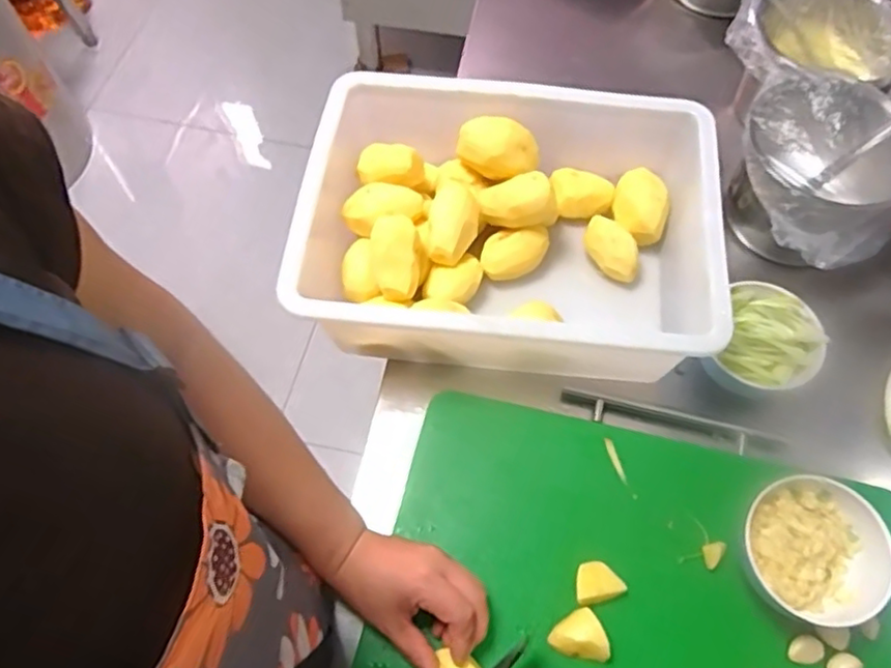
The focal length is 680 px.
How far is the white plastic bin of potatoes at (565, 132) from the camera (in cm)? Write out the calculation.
Edge pixels: (289, 225), (729, 270)
Actual span ≈ 41.2 cm
Apparent span = sqrt((729 - 289)^2 + (270 - 225)^2) = 442 px
Depth = focal length * actual span / apparent span = 680 * 41.2 / 442 = 63.4 cm
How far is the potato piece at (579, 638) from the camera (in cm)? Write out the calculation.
Edge pixels: (547, 638), (608, 638)
Actual span ≈ 4.6 cm
Apparent span = 608 - 547 = 61 px
Depth = focal length * actual span / apparent span = 680 * 4.6 / 61 = 51.3 cm
